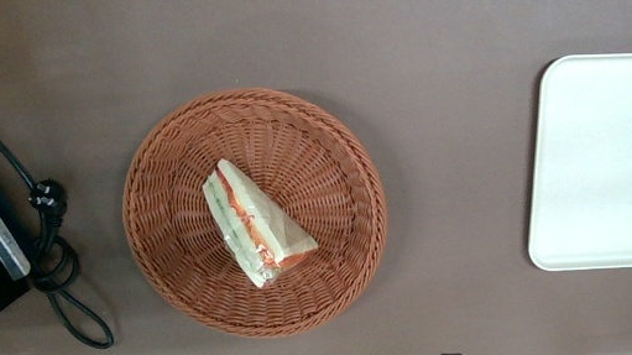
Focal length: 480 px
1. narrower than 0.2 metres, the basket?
No.
